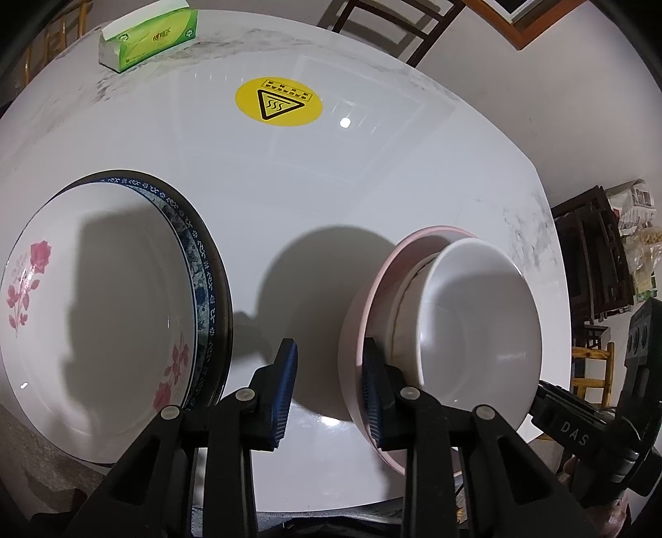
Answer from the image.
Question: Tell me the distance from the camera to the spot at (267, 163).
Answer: 19.7 centimetres

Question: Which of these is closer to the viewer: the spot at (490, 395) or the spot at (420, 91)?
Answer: the spot at (490, 395)

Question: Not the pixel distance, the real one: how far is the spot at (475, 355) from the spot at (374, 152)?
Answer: 22.1 centimetres

